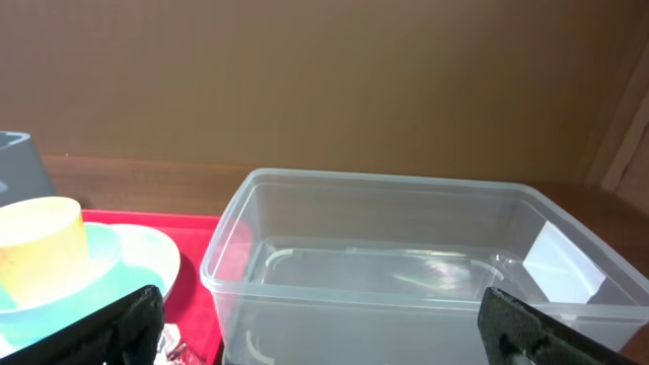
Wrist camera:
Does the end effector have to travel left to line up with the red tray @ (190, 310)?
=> yes
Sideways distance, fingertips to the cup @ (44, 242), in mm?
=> left: 221 mm
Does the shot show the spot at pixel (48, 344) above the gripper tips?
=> no
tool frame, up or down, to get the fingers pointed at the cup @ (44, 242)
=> down
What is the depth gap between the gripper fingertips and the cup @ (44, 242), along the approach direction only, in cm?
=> about 14.2 cm
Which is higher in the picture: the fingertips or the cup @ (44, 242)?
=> the cup @ (44, 242)
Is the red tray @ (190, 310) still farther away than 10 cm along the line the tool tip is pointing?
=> yes
